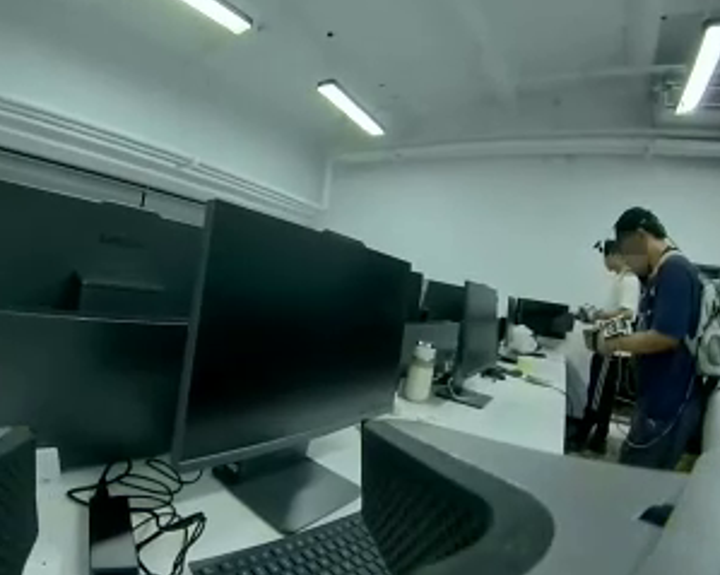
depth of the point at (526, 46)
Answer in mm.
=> 3140 millimeters
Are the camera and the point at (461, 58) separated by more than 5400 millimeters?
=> No
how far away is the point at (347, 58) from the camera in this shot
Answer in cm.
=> 341.2 centimeters
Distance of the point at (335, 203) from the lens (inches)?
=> 205.2 inches
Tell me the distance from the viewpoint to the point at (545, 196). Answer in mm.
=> 4182 millimeters
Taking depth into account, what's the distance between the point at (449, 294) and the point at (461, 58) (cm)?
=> 257.9 centimeters
